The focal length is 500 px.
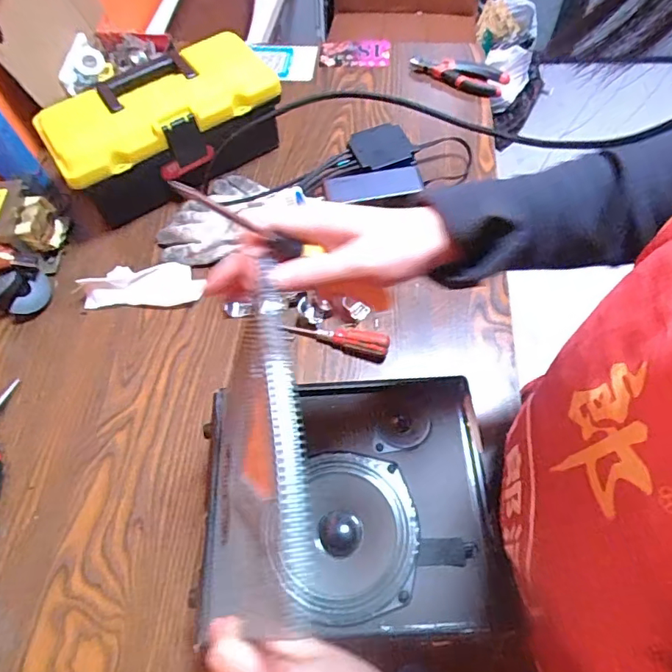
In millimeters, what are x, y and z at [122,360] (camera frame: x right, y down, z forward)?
(-248, 29, 582)

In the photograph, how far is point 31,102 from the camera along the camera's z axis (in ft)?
2.313

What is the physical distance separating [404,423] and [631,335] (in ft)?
0.827

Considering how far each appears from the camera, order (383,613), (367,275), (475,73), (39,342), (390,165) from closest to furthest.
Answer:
1. (367,275)
2. (383,613)
3. (39,342)
4. (390,165)
5. (475,73)

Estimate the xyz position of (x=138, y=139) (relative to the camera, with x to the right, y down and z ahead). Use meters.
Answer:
(-0.237, -0.236, 0.600)

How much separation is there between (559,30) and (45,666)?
2027mm

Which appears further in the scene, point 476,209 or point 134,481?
point 134,481

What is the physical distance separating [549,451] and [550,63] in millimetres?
1824

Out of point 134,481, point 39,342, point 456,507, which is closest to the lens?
point 456,507

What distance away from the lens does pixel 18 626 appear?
0.450 meters

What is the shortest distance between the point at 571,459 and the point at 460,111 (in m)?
0.675

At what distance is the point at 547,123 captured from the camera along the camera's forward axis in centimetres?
185.2

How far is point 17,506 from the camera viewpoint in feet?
1.641

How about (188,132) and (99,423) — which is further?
(188,132)

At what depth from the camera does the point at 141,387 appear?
0.565 m

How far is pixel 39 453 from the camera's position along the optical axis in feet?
1.727

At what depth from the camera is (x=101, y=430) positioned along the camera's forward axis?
54.1 centimetres

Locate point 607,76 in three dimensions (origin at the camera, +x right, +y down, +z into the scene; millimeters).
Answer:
(979, -934, 1802)

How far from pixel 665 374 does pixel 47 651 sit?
0.526m

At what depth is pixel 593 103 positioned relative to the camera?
72.92 inches

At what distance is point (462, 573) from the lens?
0.387 meters

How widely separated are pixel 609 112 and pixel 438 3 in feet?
3.239

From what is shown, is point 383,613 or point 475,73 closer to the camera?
point 383,613
